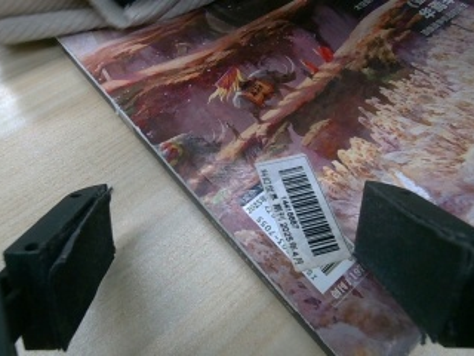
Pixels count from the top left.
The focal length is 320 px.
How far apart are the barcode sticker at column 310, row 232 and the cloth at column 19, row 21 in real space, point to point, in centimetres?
It's about 15.6 centimetres.
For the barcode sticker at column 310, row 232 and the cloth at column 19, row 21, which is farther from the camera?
The more distant is the cloth.
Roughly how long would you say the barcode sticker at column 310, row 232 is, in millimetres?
around 39 millimetres
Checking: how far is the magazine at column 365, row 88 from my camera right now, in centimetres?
Depth: 13.6 centimetres.
